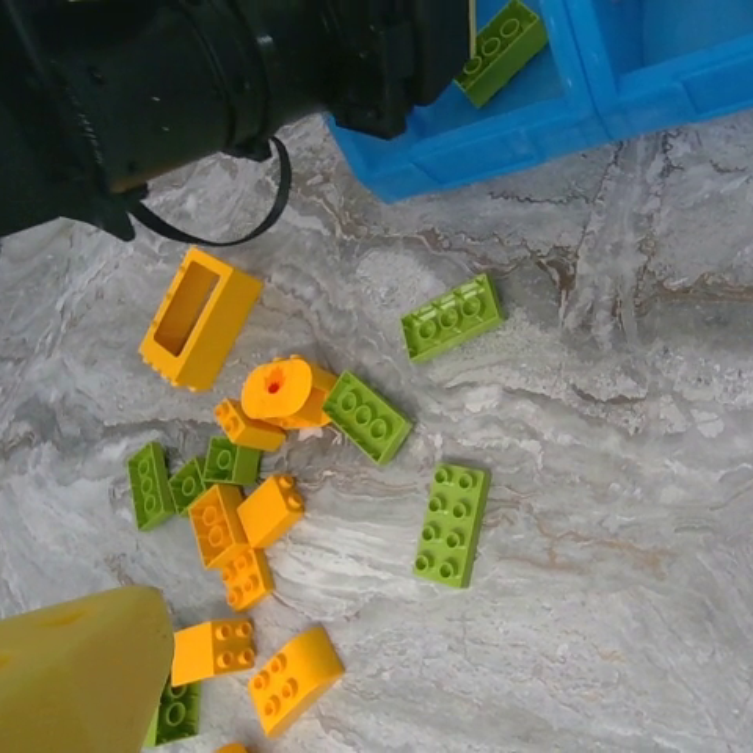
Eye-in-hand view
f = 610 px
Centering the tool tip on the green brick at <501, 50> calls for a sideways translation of 2.5 centimeters to the right.
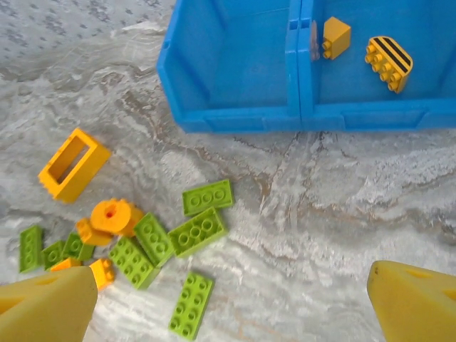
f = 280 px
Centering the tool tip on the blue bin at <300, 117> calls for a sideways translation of 7.4 centimeters to the right.
